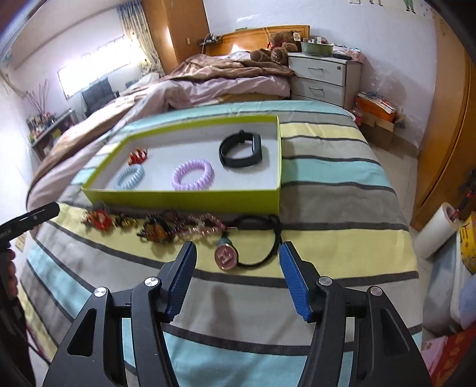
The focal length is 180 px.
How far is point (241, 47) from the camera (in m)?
1.471
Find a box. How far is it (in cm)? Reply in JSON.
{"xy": [184, 198], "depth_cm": 16.5}
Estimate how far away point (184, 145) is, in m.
0.278
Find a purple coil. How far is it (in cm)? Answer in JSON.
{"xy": [192, 175], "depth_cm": 22.1}
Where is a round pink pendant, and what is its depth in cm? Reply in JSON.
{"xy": [226, 257], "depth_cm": 13.7}
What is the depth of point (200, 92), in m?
0.804
